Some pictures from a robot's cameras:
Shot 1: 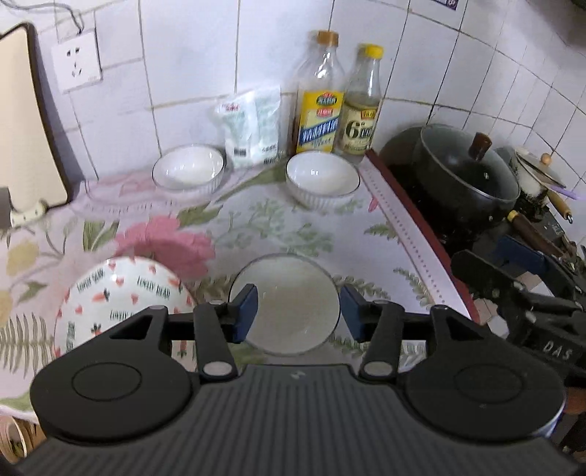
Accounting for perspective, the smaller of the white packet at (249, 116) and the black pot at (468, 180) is the white packet.
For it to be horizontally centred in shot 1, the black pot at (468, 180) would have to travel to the left.
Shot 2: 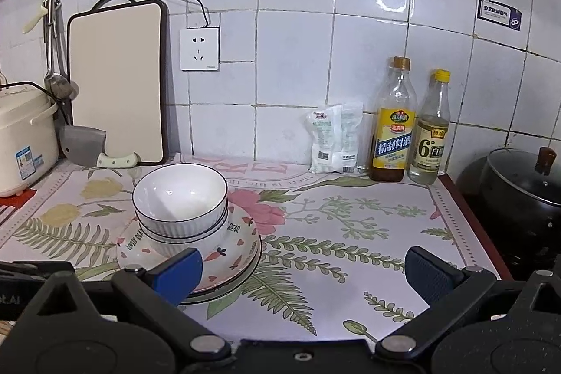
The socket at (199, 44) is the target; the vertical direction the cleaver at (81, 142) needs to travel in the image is up.
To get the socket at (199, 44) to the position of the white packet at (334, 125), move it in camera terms 11.0 inches right, 6.7 inches down and 1.9 inches forward.
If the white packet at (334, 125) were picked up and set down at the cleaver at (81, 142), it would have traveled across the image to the left.
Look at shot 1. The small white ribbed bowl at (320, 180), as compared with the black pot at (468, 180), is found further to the left in the image.
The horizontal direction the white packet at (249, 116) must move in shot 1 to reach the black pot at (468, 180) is right.
